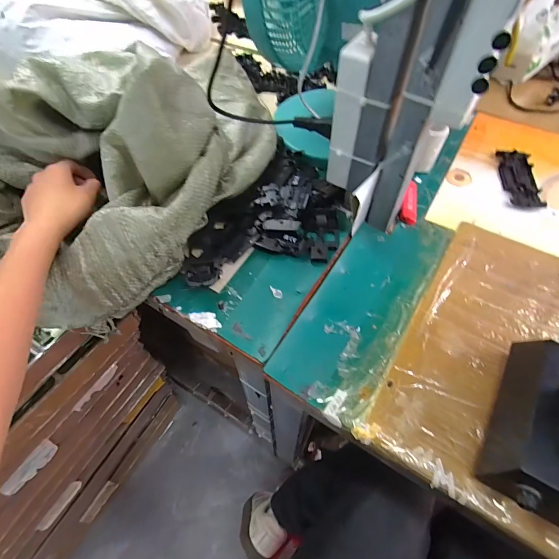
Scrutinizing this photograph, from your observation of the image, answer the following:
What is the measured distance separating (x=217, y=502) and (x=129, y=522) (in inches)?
9.17

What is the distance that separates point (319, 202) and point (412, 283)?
15.5 centimetres

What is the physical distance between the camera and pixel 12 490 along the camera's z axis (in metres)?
0.565

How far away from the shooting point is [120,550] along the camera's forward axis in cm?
87.6

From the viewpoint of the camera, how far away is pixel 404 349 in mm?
357

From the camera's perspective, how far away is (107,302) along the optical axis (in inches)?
14.36

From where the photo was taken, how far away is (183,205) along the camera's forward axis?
0.343 metres

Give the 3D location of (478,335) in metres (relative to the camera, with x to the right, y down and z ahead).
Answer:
(0.215, 0.060, 0.364)

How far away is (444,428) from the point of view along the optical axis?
0.314 meters

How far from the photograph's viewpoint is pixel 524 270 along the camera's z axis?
16.14 inches

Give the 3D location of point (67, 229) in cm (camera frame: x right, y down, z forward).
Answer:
(-22.3, -5.2, 35.6)

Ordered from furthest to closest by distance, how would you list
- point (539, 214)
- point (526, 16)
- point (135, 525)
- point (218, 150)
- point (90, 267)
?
point (135, 525), point (526, 16), point (539, 214), point (218, 150), point (90, 267)

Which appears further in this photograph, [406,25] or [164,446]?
[164,446]

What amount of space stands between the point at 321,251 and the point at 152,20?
55.4cm

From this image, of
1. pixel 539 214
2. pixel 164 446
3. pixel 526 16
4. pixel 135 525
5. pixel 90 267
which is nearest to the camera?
pixel 90 267

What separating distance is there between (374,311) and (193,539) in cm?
89.7

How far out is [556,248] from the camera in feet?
1.433

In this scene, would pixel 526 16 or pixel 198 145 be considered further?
pixel 526 16

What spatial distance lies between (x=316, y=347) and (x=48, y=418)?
485 millimetres

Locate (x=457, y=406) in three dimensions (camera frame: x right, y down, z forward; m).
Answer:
(0.170, 0.122, 0.324)

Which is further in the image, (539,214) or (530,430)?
(539,214)

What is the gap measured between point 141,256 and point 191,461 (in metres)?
0.870

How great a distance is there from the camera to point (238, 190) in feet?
1.367
